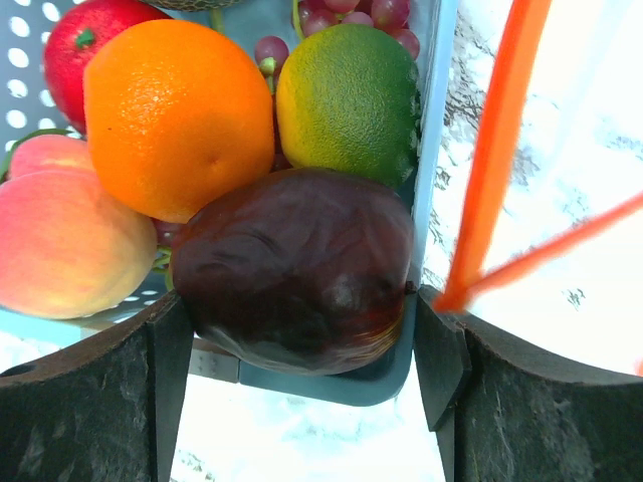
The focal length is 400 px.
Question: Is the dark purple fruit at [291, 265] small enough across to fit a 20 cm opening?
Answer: yes

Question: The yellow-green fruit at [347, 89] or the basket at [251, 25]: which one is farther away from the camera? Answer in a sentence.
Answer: Of the yellow-green fruit at [347, 89] and the basket at [251, 25], the more remote from the camera is the basket.

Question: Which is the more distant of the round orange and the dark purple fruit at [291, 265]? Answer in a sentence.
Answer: Of the round orange and the dark purple fruit at [291, 265], the camera is farther from the round orange.

